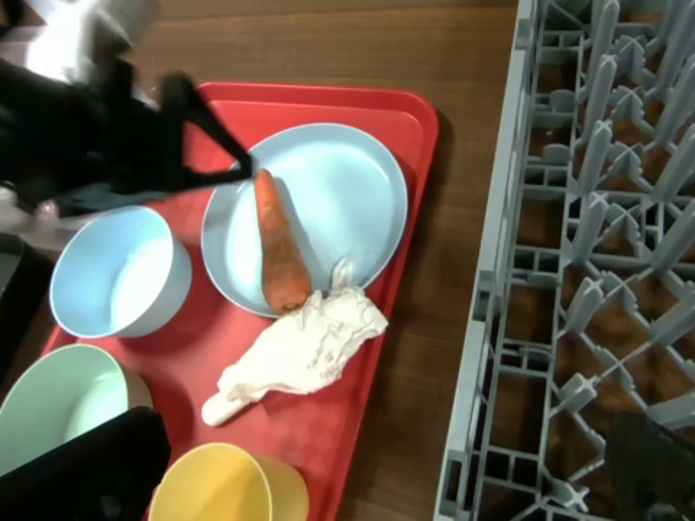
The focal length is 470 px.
[request] What's the sideways direction that gets the gripper clear of the dishwasher rack at (x=643, y=60)?
[reply] left
[request] Which way — right or left — should the gripper move to back off from the mint-green bowl at (x=74, y=390)?
[reply] right
[request] Tell me whether the dishwasher rack at (x=643, y=60) needs to go down or up in the image to reach the mint-green bowl at (x=74, y=390).
[reply] down
